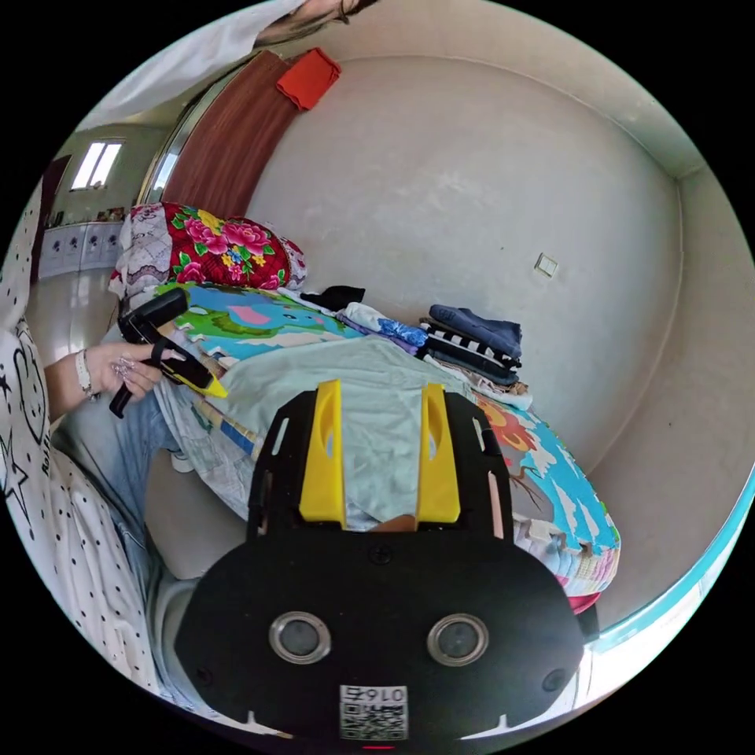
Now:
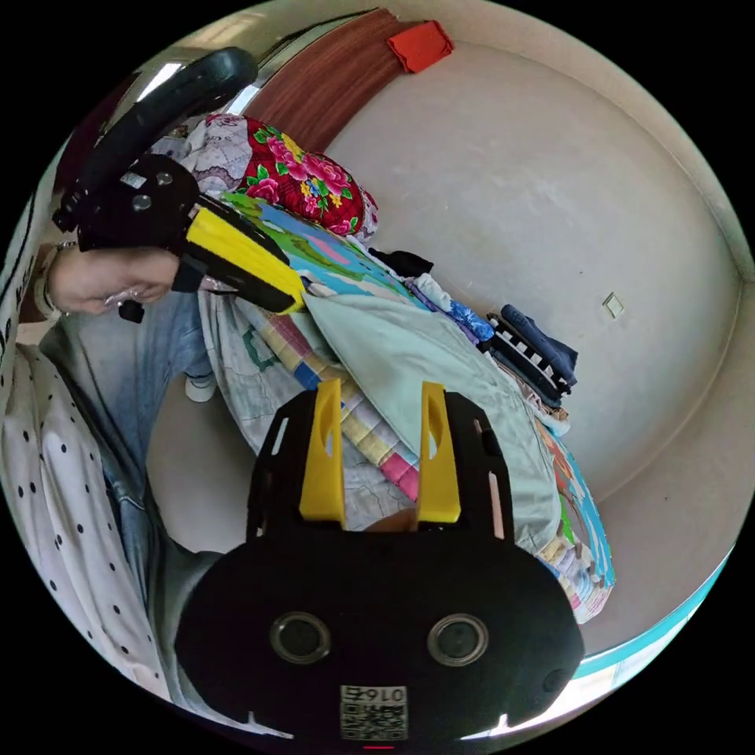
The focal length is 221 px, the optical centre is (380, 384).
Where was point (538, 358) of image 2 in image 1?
[475, 344]
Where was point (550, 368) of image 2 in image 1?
[490, 349]
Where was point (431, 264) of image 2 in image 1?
[363, 290]
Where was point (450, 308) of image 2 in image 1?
[379, 327]
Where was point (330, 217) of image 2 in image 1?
[257, 277]
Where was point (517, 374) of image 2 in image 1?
[461, 366]
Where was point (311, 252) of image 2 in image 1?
[228, 325]
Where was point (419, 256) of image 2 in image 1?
[350, 286]
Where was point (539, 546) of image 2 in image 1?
hidden
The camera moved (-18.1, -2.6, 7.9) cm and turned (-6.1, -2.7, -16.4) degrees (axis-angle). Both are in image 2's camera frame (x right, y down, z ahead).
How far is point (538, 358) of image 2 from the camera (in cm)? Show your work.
Same point in image 1: (475, 344)
Lens distortion: too large to triangulate
Estimated depth: about 86.9 cm
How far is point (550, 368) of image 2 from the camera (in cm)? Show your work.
Same point in image 1: (490, 349)
Lens distortion: too large to triangulate
Estimated depth: about 84.3 cm
